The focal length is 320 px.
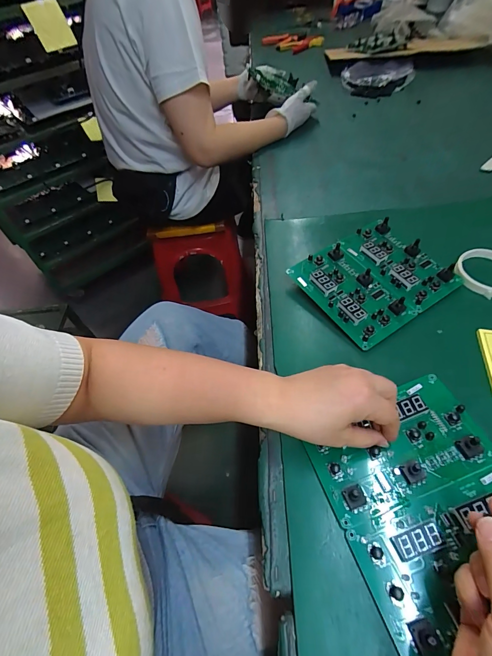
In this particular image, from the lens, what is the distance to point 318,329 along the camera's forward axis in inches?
17.79

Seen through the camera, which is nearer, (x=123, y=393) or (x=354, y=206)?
(x=123, y=393)

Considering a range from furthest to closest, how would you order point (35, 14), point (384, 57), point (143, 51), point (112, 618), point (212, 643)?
point (384, 57) → point (35, 14) → point (143, 51) → point (212, 643) → point (112, 618)

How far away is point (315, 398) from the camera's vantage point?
0.933ft

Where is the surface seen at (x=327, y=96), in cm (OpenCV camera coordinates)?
(24.9, -70.5, 98.5)

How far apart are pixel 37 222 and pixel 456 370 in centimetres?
143.1

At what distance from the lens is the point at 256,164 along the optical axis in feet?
2.514

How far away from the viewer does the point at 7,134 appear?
3.579 feet

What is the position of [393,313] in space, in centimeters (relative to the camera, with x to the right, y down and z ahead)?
(20.3, -2.0, 44.4)

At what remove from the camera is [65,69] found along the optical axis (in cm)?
104.5

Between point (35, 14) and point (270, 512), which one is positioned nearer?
point (270, 512)

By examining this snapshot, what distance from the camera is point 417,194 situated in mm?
714

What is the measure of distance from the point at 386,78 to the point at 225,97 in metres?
0.506

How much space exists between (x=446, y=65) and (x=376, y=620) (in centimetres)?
151.0

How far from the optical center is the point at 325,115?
915 mm

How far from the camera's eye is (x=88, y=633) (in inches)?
7.25

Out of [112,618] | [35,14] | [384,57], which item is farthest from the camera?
[384,57]

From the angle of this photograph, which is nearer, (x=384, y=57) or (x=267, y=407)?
(x=267, y=407)

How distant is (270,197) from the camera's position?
0.673 m

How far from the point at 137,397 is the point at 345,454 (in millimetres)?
219

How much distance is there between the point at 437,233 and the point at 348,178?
0.748 feet

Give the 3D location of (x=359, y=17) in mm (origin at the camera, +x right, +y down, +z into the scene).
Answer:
(556, -1523, 1590)

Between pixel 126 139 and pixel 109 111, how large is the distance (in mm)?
62
